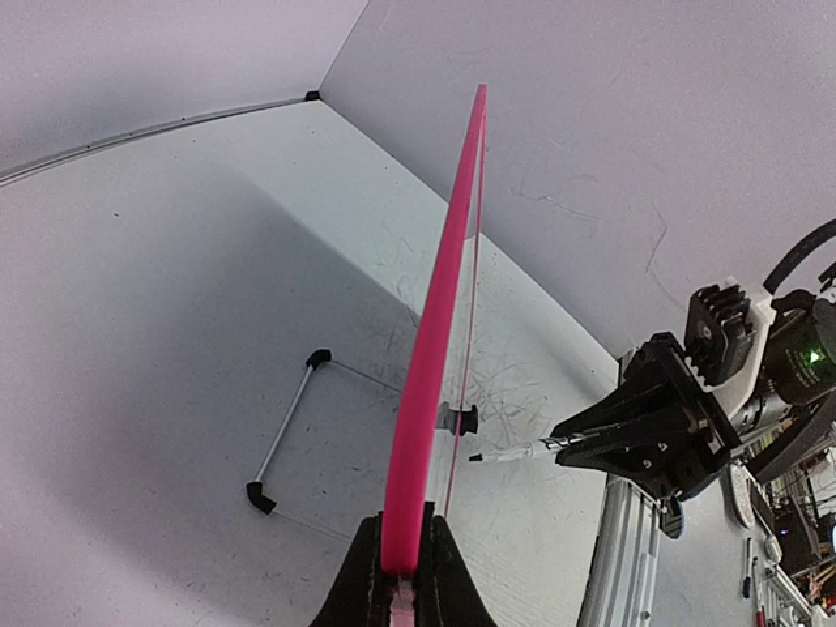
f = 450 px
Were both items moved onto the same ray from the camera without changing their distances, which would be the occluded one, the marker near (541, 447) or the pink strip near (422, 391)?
the marker

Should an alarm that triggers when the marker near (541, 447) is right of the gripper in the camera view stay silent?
no

